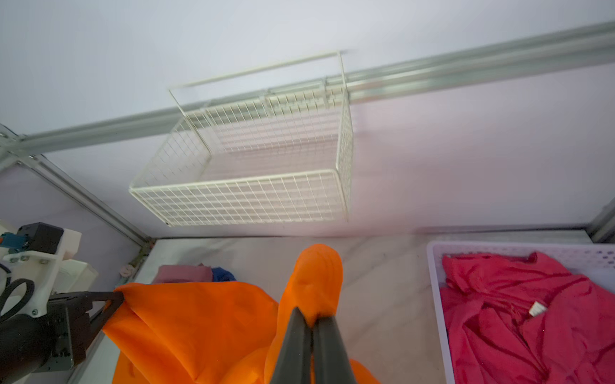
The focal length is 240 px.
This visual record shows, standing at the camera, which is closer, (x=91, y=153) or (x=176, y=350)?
(x=176, y=350)

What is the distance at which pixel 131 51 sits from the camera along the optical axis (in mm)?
348

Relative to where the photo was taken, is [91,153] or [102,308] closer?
[102,308]

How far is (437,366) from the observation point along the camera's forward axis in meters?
0.42

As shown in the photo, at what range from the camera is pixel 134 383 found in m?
0.47

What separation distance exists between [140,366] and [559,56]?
0.62 m

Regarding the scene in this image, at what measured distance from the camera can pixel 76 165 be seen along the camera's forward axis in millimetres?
576

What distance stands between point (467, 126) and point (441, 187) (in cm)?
12.8

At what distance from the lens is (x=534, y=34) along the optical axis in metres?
0.26

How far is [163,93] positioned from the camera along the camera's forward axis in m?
0.39

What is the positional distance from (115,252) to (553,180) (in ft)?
3.58

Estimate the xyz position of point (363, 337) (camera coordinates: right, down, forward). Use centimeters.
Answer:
(11.1, 26.6, 47.8)

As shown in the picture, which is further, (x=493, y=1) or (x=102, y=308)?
(x=102, y=308)

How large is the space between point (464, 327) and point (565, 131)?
324mm

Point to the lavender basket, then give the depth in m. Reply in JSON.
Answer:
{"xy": [438, 307], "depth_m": 0.401}

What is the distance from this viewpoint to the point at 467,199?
465 mm

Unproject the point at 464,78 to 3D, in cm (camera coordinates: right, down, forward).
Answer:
(19.5, -13.2, 29.1)

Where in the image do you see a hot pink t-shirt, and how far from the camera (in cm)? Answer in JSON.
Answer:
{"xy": [544, 325], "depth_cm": 38.0}

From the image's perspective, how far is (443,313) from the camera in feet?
1.38
